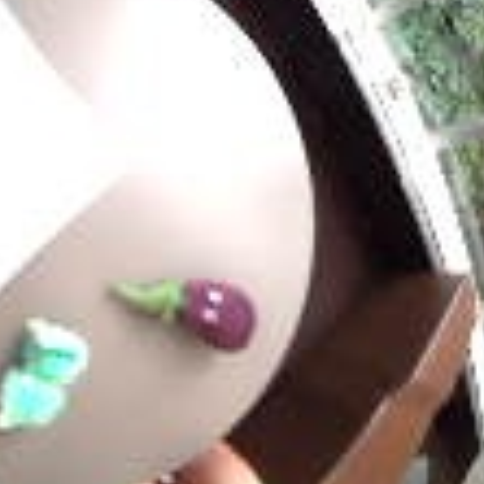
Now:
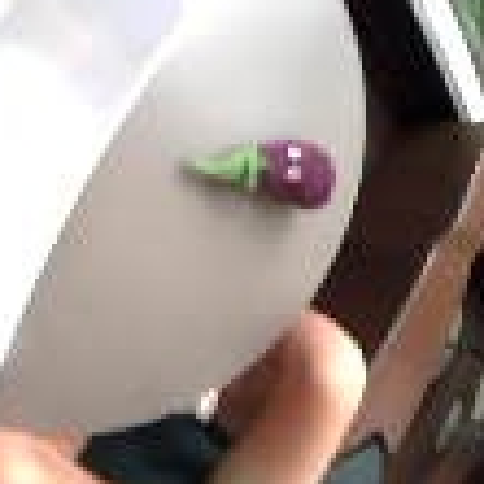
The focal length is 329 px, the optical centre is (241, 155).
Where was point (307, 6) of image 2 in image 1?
[263, 151]
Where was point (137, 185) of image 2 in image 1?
[62, 290]
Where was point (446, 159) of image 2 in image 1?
[414, 309]
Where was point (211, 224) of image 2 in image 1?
[124, 343]
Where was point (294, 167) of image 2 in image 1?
[213, 310]
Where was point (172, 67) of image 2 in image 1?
[117, 195]
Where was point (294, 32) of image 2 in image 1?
[244, 179]
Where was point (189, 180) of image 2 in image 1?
[111, 302]
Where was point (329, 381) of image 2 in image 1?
out of view
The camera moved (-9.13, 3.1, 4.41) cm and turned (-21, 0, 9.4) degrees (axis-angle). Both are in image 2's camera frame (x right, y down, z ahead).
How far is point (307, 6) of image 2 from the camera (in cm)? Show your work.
Match in image 1: (263, 151)
Lens distortion: too large to triangulate
Estimated depth ≈ 52.8 cm
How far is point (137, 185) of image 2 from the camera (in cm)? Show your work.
Match in image 1: (62, 290)
Lens distortion: too large to triangulate
Estimated depth ≈ 38.6 cm
